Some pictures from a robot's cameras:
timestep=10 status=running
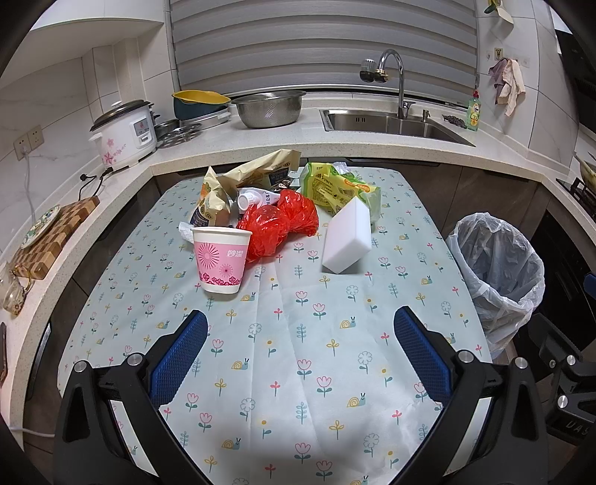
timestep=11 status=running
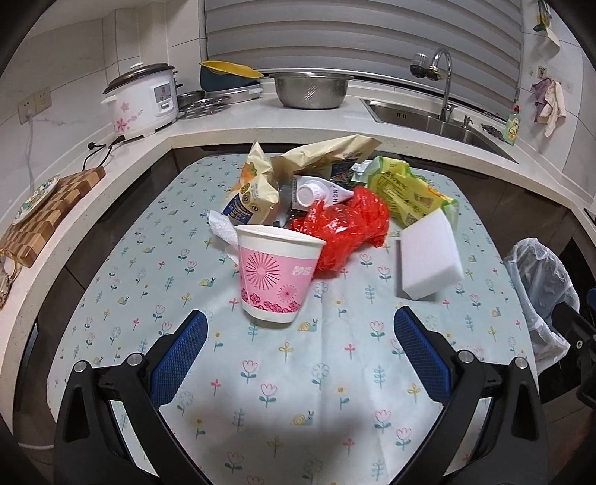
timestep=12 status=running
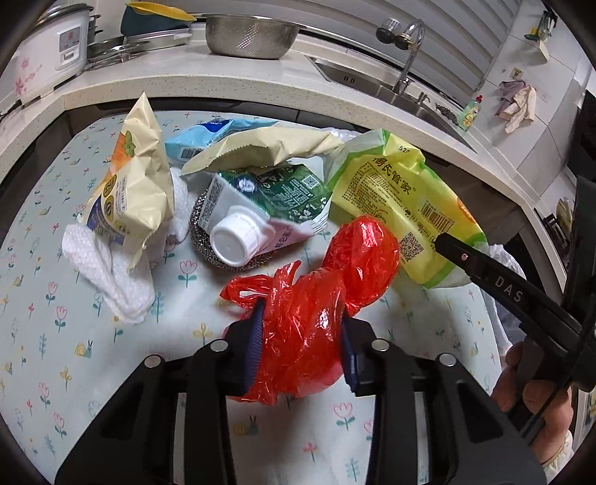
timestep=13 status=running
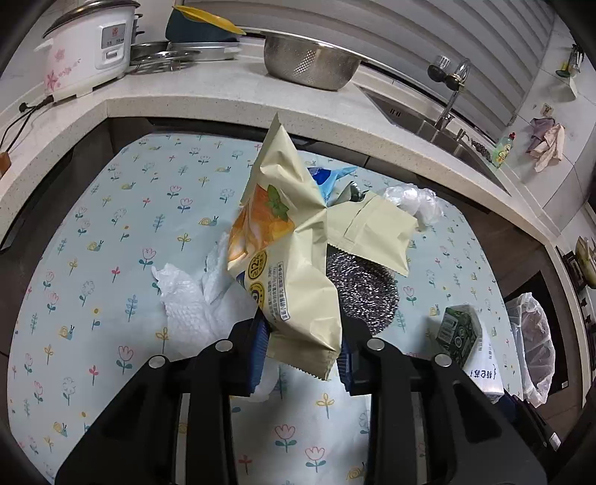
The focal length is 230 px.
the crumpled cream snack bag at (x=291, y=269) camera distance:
9.4 cm.
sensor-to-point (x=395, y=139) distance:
35.6 cm.
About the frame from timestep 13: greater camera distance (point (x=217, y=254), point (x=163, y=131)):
Point (x=163, y=131).
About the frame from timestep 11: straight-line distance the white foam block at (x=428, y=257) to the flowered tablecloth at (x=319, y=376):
17.0 cm.
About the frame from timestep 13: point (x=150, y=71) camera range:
35.8 cm.
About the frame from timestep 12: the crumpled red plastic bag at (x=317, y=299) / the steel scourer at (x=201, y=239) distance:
10.6 cm.
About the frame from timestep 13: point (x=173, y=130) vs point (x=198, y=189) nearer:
Point (x=198, y=189).
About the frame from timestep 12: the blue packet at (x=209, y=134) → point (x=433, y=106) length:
112.2 cm.
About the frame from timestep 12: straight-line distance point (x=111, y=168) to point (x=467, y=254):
26.7 cm.
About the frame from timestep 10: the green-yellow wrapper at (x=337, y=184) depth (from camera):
37.6 cm.
